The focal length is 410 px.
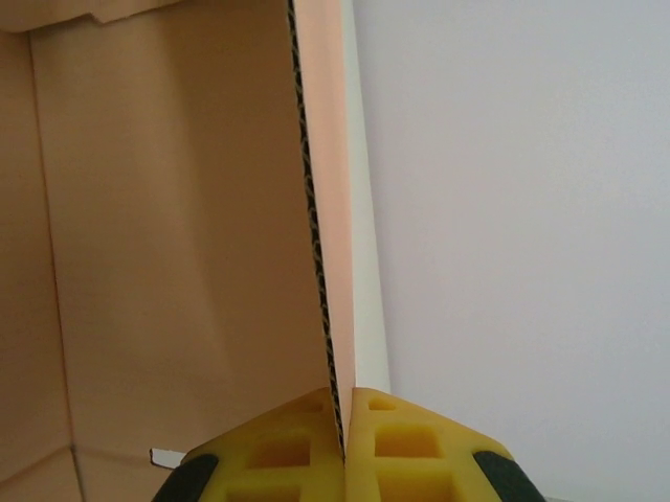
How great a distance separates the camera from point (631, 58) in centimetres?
36.5

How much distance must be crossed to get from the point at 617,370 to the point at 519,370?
9.5 centimetres

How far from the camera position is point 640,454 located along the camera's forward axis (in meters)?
0.439

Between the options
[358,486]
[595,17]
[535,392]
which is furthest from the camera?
[535,392]

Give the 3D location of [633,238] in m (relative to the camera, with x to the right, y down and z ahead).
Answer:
(0.291, -0.011, 0.396)

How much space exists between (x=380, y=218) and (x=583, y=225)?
8.44 inches

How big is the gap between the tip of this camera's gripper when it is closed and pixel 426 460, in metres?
0.035

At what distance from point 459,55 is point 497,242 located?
20.1 cm

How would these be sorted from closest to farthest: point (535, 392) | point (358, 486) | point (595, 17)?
point (358, 486) → point (595, 17) → point (535, 392)

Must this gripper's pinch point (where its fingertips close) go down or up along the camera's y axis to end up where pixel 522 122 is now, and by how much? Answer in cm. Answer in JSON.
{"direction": "up", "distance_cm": 16.6}

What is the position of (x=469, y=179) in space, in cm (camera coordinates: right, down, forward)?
(14.5, -7.8, 44.7)

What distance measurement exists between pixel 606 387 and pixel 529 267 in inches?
6.03

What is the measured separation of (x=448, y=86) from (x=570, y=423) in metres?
0.400

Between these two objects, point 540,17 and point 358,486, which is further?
point 540,17

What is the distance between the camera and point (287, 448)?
0.236 feet

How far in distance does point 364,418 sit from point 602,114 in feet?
1.402

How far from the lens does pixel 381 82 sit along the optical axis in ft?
1.476

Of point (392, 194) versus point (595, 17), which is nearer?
point (595, 17)

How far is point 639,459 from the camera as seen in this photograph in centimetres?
44.2

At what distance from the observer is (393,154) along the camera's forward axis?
0.469 metres

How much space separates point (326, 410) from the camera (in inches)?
3.10

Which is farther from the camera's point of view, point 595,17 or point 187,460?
point 595,17

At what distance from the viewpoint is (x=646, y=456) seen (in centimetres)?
43.7

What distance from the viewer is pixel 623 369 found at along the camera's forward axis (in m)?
0.423

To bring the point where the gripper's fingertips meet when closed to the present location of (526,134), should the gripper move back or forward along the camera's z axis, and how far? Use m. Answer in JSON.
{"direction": "forward", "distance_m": 0.323}

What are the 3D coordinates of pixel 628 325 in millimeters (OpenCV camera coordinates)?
(298, 77, 413)

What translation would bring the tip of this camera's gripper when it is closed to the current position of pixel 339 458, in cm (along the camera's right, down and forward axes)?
(-0.1, -0.4, -3.1)
